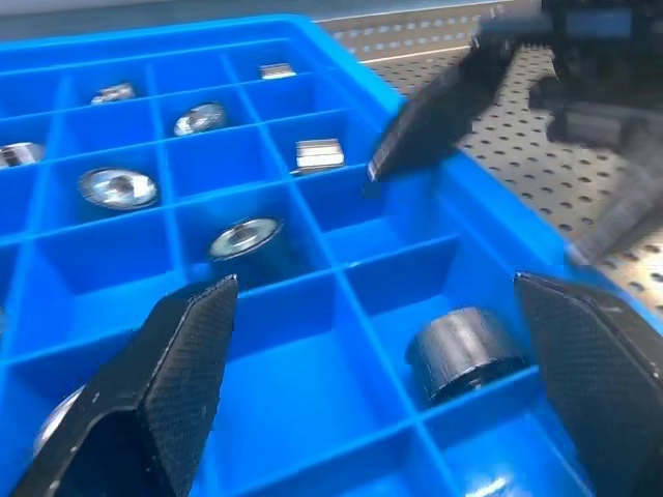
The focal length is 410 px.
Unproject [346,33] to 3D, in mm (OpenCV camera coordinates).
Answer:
(15, -218, 402)

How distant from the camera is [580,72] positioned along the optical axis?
0.436ft

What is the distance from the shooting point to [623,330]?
0.067 metres

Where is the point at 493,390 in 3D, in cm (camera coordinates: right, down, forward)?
(4.6, 4.0, 11.4)

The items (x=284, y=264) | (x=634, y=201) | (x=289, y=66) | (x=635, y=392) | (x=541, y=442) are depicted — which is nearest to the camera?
(x=635, y=392)

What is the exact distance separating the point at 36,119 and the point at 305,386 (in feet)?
0.698

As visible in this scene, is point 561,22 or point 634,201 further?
point 561,22

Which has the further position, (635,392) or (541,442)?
(541,442)

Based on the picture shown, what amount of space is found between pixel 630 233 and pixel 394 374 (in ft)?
0.230

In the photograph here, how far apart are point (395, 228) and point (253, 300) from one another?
0.091 metres

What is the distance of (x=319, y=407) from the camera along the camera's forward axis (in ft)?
0.461

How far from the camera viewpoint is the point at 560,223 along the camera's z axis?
223mm

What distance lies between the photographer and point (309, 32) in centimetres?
27.1

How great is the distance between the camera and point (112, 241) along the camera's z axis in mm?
165

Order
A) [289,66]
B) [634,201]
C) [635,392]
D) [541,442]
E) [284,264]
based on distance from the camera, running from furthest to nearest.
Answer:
1. [289,66]
2. [284,264]
3. [541,442]
4. [634,201]
5. [635,392]

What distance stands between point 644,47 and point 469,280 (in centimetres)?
8.9

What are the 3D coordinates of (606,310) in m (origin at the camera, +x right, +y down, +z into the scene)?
(0.050, 0.011, 0.073)

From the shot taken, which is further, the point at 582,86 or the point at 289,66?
the point at 289,66

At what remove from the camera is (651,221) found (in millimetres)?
95

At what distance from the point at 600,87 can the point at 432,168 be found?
6.2cm

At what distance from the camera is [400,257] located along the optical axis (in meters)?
0.152

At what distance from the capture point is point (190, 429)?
71 millimetres

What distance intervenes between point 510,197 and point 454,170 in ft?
0.079
